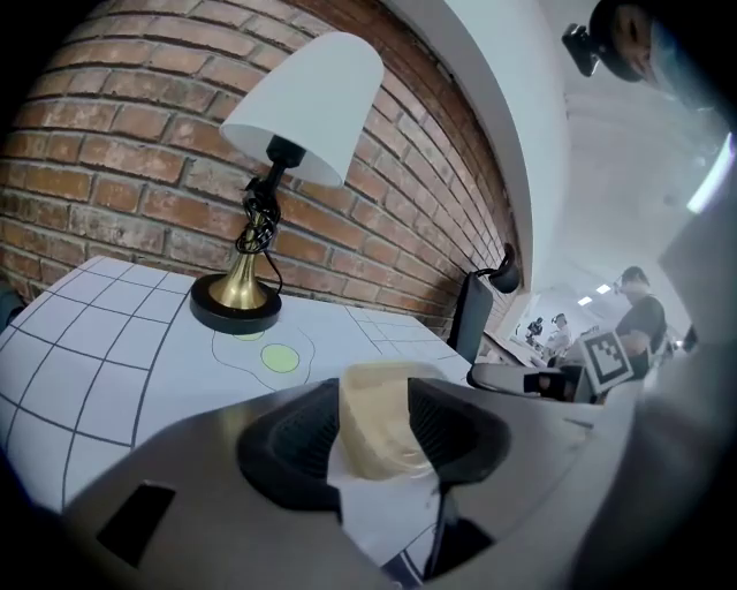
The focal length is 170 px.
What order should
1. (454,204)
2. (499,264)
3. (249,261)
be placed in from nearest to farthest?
(249,261), (454,204), (499,264)

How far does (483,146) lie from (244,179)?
72.6 centimetres

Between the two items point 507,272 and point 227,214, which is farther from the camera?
point 507,272

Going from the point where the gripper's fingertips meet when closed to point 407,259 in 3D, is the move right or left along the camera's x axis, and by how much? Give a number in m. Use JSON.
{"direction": "right", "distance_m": 0.100}

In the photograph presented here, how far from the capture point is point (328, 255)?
0.367m

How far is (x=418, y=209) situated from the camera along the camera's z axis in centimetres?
43.5

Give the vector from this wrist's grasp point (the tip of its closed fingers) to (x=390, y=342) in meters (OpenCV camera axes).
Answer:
(0.035, 0.048, 0.246)

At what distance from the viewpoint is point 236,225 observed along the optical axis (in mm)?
242

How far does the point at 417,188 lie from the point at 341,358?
432mm

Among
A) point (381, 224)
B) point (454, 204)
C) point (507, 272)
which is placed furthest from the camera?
point (507, 272)

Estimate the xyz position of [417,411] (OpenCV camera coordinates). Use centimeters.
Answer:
(2.6, 6.5, 8.4)

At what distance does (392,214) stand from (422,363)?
1.122ft

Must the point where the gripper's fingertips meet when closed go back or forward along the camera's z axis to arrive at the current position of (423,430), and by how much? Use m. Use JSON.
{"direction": "back", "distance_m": 0.033}

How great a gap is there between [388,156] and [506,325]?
2667mm

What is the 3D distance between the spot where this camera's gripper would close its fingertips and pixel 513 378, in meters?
0.155

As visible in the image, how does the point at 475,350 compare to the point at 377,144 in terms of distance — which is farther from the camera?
the point at 475,350

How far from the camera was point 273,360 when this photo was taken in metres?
0.181

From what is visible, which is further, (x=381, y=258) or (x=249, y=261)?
(x=381, y=258)

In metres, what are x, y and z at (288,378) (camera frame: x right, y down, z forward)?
(-0.090, 0.092, 0.169)

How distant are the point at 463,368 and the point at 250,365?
0.449 metres

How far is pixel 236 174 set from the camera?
20.4 cm

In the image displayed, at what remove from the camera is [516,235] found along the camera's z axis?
0.934 m

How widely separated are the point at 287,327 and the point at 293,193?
23.2cm

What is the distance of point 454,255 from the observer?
2.072ft

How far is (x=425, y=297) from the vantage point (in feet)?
2.153

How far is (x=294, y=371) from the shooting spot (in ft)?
0.597

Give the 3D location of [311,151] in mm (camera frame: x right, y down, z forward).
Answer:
(-51, -124, 122)
